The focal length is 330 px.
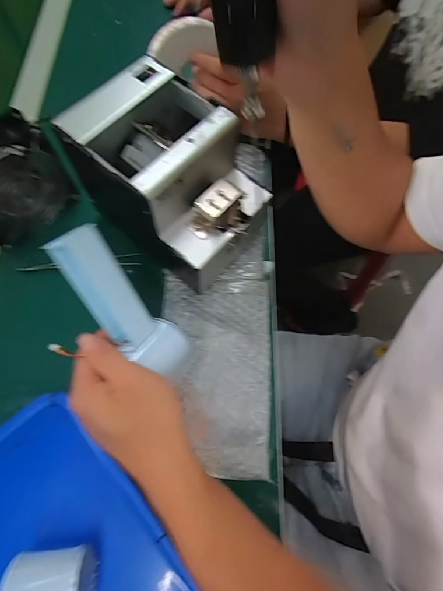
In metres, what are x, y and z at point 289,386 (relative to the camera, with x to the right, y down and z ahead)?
(0.105, 0.141, 0.510)

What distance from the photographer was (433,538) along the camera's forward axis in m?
0.238

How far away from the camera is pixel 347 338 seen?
559 mm

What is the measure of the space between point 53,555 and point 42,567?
10 mm

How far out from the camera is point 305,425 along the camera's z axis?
487 mm

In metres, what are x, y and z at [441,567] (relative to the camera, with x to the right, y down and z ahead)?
(0.151, 0.186, 0.226)

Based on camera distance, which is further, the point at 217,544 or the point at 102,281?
the point at 102,281

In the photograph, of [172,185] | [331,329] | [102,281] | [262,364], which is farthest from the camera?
[331,329]

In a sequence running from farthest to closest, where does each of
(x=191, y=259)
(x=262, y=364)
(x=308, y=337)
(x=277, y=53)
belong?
1. (x=308, y=337)
2. (x=262, y=364)
3. (x=191, y=259)
4. (x=277, y=53)

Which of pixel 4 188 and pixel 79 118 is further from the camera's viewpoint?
pixel 4 188

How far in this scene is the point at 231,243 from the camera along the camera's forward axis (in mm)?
356

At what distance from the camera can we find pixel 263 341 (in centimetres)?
37.7

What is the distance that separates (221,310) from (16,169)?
0.911 ft

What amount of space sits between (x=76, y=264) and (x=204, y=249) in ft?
0.427

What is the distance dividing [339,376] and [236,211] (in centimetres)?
30.2

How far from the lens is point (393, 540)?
11.60 inches

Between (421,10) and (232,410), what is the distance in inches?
27.43

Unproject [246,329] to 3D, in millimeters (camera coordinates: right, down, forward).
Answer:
(30, 39, 384)

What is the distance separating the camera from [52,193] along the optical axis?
41.5cm

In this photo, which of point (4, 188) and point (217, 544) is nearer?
point (217, 544)

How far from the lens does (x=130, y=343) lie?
261 mm

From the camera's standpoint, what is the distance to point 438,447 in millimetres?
246

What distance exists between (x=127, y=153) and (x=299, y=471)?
49.8 cm
